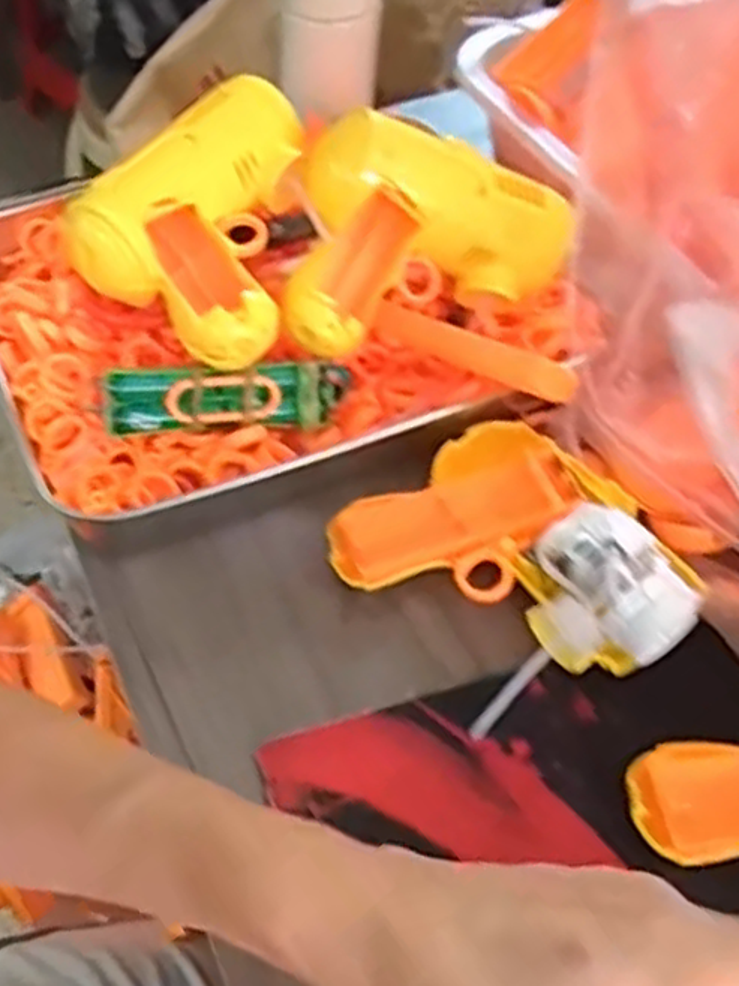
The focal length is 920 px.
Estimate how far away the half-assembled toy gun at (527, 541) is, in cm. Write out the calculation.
Edges: (353, 502), (687, 636)
Physical span ≈ 16.5 cm
Span in pixels = √((687 - 353)² + (636 - 502)²) = 360 px
Depth = focal length · physical span / span in pixels = 920 · 16.5 / 360 = 42.2 cm
